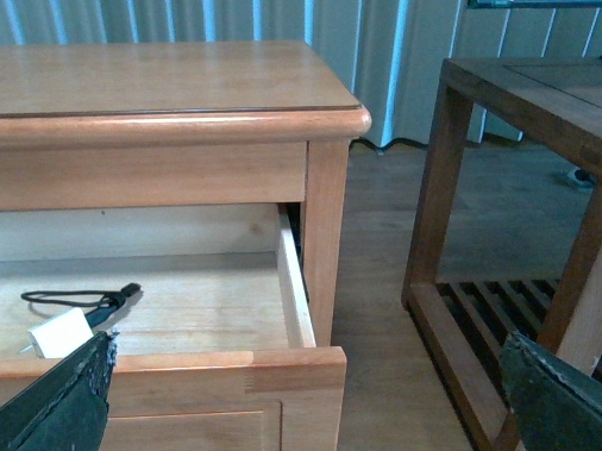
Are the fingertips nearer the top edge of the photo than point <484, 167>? no
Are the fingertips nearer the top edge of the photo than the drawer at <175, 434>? yes
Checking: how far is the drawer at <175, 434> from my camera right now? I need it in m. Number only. 0.308
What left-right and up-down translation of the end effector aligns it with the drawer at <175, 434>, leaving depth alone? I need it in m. left 0.063; down 0.196
